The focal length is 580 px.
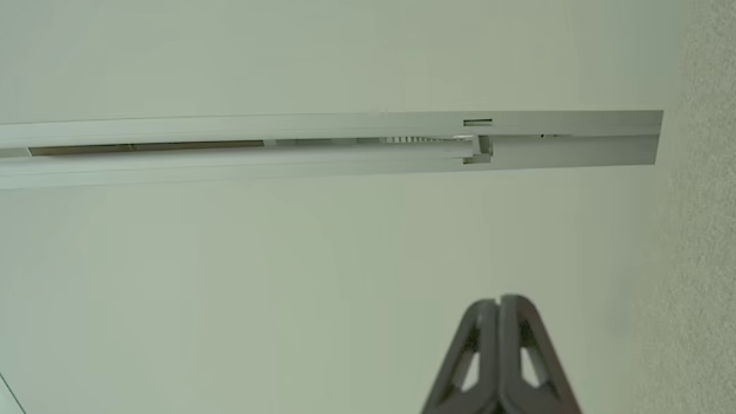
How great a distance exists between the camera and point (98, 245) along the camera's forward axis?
2.875 feet

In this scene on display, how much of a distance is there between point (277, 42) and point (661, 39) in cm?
43.4

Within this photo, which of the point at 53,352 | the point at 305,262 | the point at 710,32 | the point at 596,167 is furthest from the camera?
the point at 53,352

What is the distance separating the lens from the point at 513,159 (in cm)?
73.1

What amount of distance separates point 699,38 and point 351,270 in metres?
0.598

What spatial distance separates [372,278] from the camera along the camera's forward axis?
2.769ft

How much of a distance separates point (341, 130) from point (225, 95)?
0.453 feet

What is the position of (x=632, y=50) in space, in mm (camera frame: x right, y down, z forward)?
(302, -182, 640)

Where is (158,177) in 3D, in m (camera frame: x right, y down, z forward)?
(-0.262, -0.035, 0.806)

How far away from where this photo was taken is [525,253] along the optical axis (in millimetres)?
792

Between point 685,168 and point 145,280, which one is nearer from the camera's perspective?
point 685,168

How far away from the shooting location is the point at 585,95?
2.203 ft

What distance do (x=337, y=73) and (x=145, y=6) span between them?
0.701 feet

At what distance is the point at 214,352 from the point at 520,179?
1.810 feet

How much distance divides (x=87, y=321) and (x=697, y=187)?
35.62 inches

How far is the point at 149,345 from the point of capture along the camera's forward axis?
3.147ft

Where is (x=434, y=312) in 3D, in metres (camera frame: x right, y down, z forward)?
(0.100, 0.160, 0.859)

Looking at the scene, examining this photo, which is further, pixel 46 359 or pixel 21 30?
pixel 46 359

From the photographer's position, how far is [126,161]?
80.3 cm

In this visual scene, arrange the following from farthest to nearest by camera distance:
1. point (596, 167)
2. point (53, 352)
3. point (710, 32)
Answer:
point (53, 352)
point (596, 167)
point (710, 32)

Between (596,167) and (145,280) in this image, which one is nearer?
(596,167)

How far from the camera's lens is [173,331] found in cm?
93.8

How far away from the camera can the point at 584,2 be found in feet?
2.049
